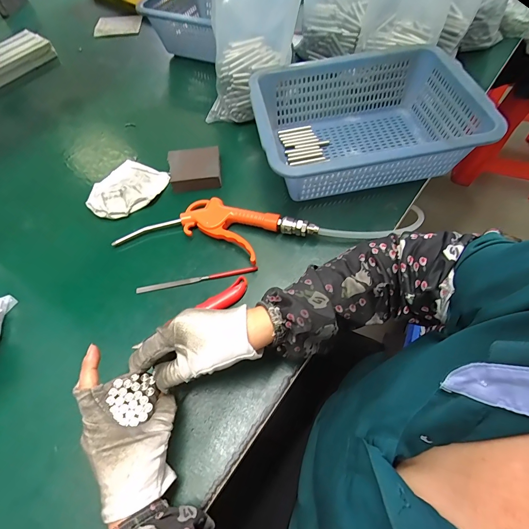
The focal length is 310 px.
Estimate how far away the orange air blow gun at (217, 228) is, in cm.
43.6
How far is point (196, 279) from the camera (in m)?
0.406
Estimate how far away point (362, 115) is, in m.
0.420
